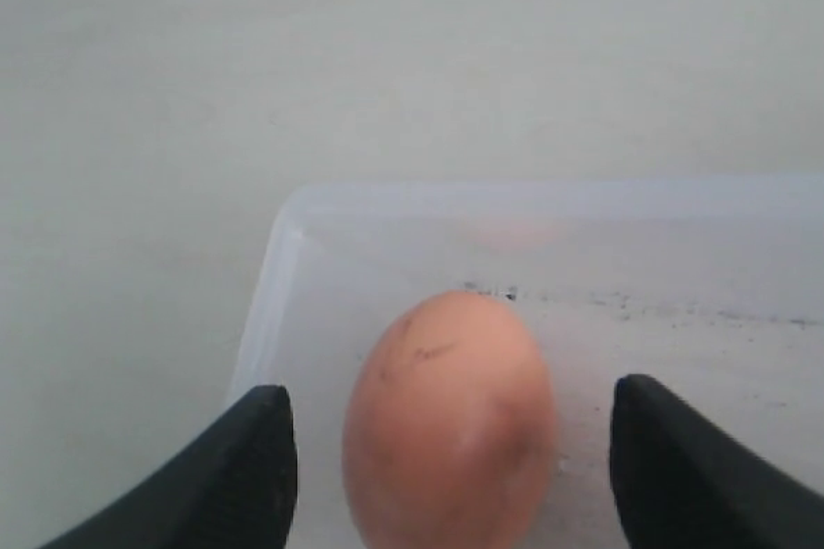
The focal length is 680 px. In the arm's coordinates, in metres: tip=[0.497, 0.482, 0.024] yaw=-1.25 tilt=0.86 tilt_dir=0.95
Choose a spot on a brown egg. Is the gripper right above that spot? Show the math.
Brown egg: at (446, 439)
Where the gripper would land: (455, 433)
Offset right in the picture ~ -0.002 m
Offset up in the picture ~ -0.002 m
Picture right, in the arm's axes = (cos(yaw), sin(yaw)) = (cos(-1.25), sin(-1.25)) = (0.315, -0.949)
Picture up, in the arm's axes = (-sin(yaw), cos(yaw)) = (0.949, 0.315)
Move = offset right * picture right + offset up * picture up = -0.002 * (0.315, -0.949) + (-0.002) * (0.949, 0.315) = (-0.003, 0.001) m
Goal = tip + move = (0.497, 0.482) + (-0.003, 0.001) = (0.494, 0.483) m
Length of the move = sqrt((-0.003)**2 + 0.001**2) = 0.003 m
Lined up (within 0.02 m)? 0.003 < 0.02, so yes
